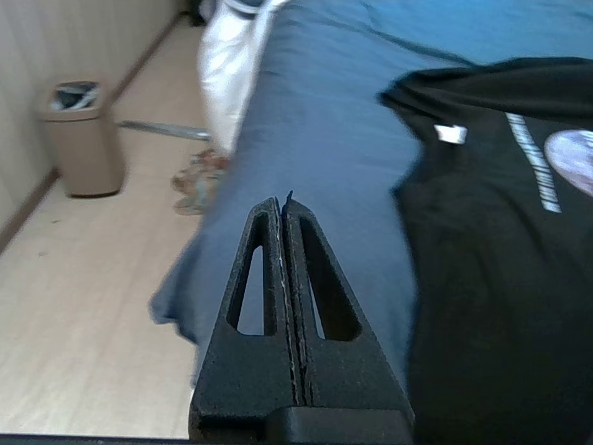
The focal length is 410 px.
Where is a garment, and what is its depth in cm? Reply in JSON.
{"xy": [518, 200], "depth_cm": 39.3}
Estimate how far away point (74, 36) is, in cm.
138.0
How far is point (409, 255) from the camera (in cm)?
35.2
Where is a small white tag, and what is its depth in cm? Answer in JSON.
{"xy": [452, 134], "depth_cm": 46.0}
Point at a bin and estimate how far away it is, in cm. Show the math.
Pixel: (79, 128)
Opposite edges: (67, 79), (94, 196)
Span in the image = sqrt((94 - 67)^2 + (196 - 79)^2) = 120 px
Physical span ≈ 37.2 cm
Distance = focal length * physical span / span in the image = 410 * 37.2 / 120 = 127.1 cm
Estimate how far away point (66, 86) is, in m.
1.248
